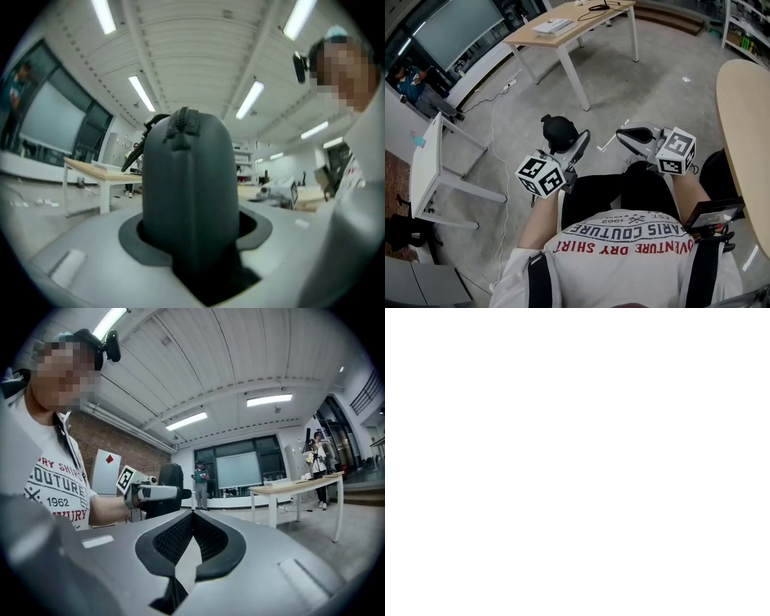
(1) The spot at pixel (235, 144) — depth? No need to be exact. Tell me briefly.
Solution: About 3.9 meters from the camera.
